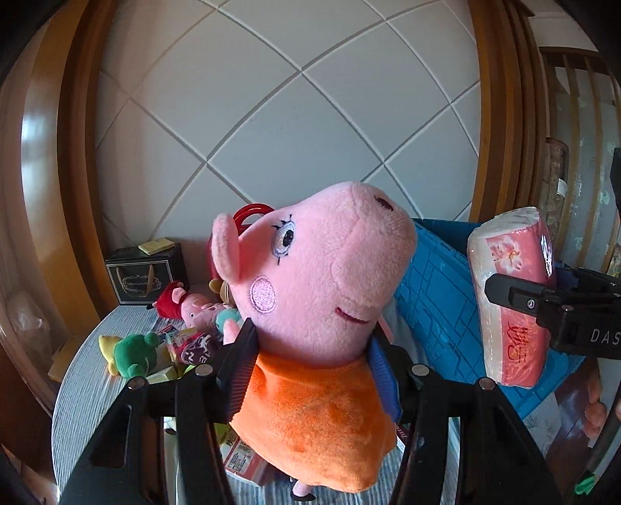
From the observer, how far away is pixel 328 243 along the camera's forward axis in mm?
93

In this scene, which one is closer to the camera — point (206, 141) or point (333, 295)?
point (333, 295)

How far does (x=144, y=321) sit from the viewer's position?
0.59 metres

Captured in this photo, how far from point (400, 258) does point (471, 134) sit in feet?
3.37

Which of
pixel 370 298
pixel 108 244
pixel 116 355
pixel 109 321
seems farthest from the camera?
pixel 108 244

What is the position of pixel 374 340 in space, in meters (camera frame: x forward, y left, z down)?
(0.096, -0.028, 0.034)

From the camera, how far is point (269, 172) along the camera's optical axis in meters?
0.69

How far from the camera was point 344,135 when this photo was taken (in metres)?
0.67

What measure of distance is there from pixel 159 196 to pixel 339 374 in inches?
31.60

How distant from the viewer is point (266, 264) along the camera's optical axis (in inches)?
4.09

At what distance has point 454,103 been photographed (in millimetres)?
640

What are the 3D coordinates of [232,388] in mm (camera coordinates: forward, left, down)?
(71, 26, 43)

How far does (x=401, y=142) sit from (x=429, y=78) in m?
0.31

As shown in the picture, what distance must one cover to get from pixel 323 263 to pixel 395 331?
605 mm

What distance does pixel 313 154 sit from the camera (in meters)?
0.69

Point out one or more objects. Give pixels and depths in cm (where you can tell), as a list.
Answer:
- black box (145, 274): 61.0 cm
- striped bed cover (85, 388)
- pack (525, 349)
- pink pig plush (321, 272): 9.2 cm

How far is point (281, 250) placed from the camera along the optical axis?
10.3cm

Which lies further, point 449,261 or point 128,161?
point 128,161
